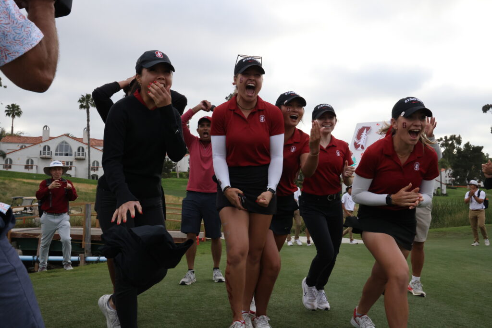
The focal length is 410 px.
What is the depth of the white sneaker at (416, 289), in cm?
598.0
